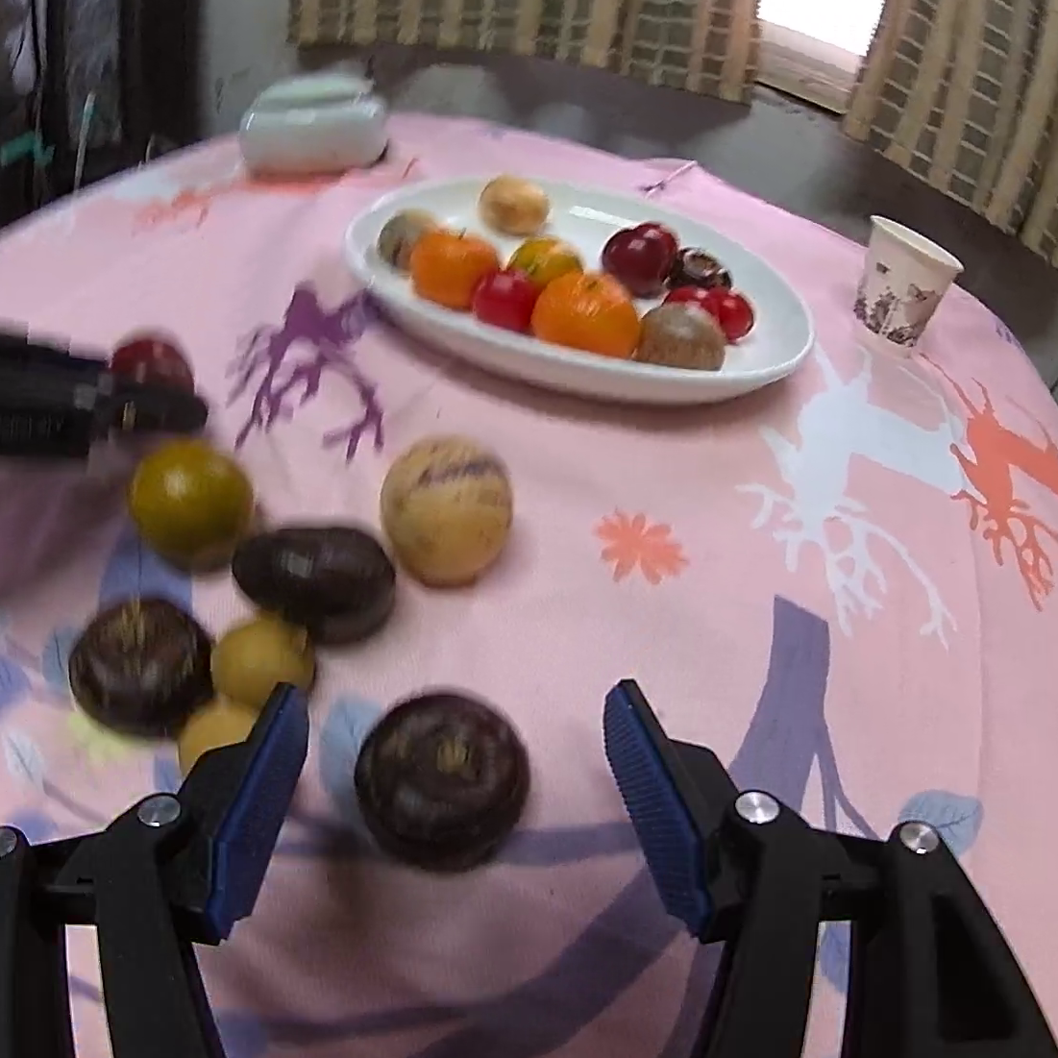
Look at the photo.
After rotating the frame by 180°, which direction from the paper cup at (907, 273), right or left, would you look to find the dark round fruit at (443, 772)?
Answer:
right
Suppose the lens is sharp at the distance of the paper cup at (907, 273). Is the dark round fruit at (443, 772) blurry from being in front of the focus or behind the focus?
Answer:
in front of the focus
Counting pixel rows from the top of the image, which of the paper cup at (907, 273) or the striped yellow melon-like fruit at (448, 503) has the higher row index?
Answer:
the striped yellow melon-like fruit
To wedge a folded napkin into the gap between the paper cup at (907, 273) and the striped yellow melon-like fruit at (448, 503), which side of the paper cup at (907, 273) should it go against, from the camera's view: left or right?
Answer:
left
